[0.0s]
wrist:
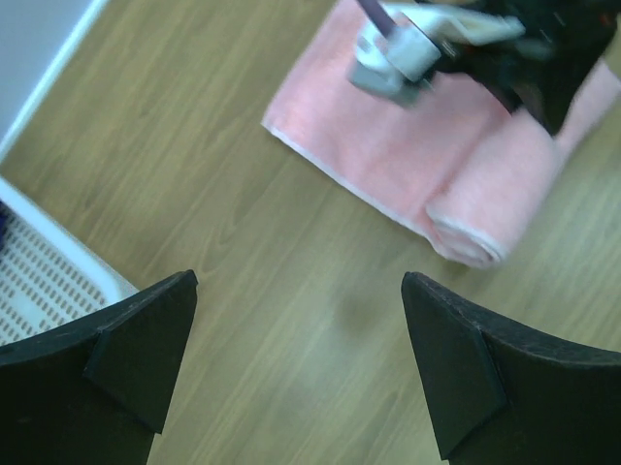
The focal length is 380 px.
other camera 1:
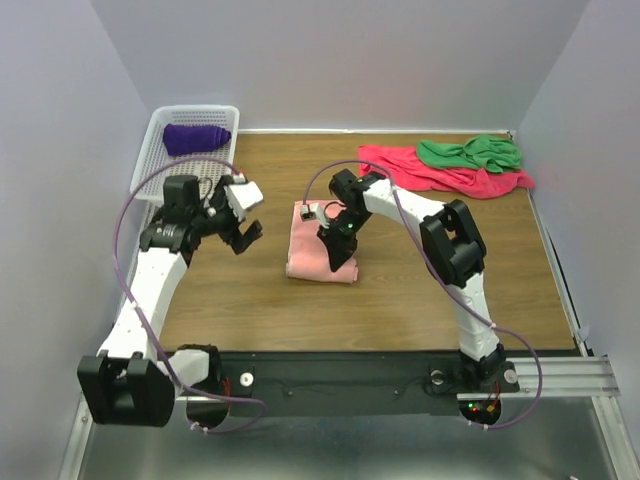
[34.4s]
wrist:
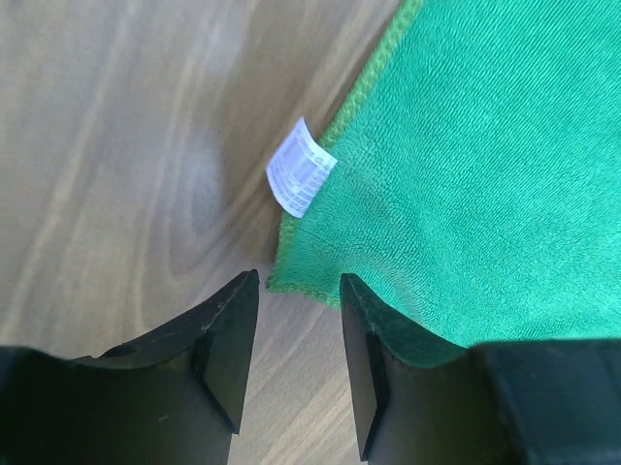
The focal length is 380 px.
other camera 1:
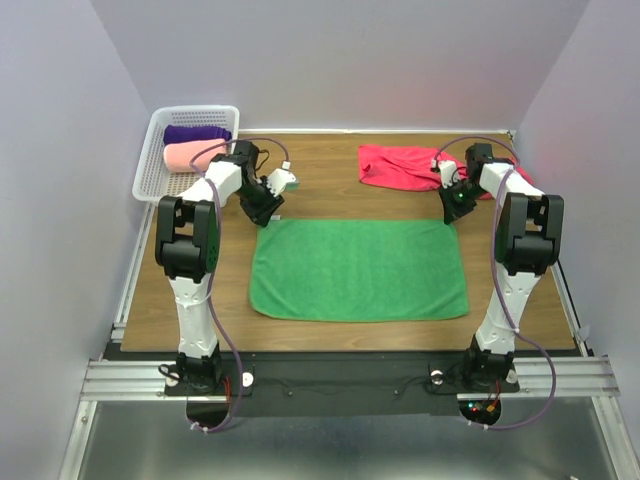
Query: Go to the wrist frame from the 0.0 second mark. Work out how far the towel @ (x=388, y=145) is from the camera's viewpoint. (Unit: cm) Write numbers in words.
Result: thirty-five centimetres
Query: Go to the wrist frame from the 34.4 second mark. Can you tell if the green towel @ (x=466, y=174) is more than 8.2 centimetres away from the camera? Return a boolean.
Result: true
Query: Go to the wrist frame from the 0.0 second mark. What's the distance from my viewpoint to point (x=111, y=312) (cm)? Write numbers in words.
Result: ten centimetres
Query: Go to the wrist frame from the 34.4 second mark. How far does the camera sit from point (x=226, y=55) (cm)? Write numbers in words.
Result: twelve centimetres
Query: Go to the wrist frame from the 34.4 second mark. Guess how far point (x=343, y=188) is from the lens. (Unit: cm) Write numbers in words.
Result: fourteen centimetres
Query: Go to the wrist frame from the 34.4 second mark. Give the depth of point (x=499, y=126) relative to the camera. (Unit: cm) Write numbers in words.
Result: thirteen centimetres
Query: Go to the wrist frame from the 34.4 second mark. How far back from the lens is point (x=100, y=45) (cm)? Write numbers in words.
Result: twelve centimetres
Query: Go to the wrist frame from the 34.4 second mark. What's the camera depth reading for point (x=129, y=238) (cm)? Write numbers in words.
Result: fifteen centimetres
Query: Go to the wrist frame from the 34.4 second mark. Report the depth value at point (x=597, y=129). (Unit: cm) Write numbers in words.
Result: thirteen centimetres
